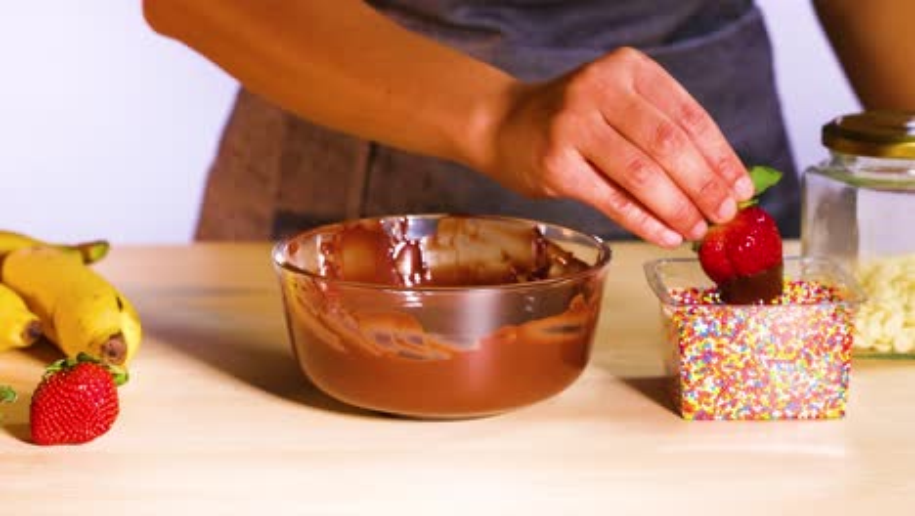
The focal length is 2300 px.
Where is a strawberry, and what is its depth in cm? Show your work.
Pixel: (745, 251)
Edge pixels: (738, 301), (761, 167)
Apparent size = √((761 − 738)² + (301 − 167)²) = 136 px
True size ≈ 6.6 cm
Distance = focal length × true size / apparent size = 2300 × 6.6 / 136 = 111.6 cm
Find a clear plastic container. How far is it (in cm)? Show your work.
Pixel: (757, 343)
Edge pixels: (663, 333), (851, 348)
Apparent size = √((851 − 663)² + (348 − 333)²) = 189 px
True size ≈ 9.1 cm
Distance = focal length × true size / apparent size = 2300 × 9.1 / 189 = 110.7 cm
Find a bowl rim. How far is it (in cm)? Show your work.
Pixel: (532, 284)
Edge pixels: (270, 253), (610, 257)
Apparent size = √((610 − 270)² + (257 − 253)²) = 340 px
True size ≈ 16.8 cm
Distance = focal length × true size / apparent size = 2300 × 16.8 / 340 = 113.6 cm
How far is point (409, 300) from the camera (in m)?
1.080
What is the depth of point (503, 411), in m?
1.113
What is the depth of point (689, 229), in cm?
112.0
